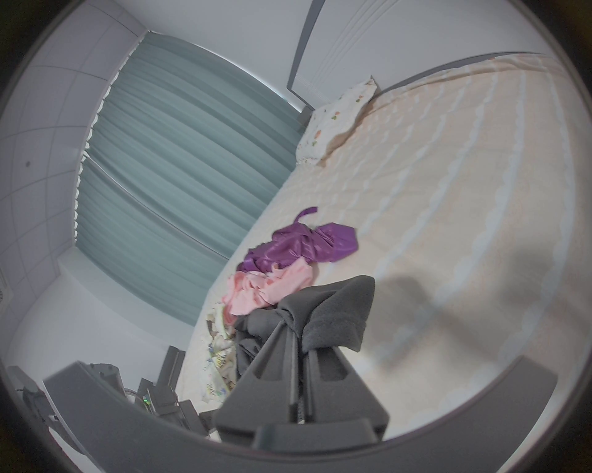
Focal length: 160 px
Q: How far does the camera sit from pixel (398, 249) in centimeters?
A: It's 17.5 cm away.
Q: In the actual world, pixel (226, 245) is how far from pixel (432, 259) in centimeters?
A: My estimate is 185.5 cm.
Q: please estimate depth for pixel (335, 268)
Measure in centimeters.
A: Its depth is about 25.2 cm.
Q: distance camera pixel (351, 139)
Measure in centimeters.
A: The depth is 51.5 cm.
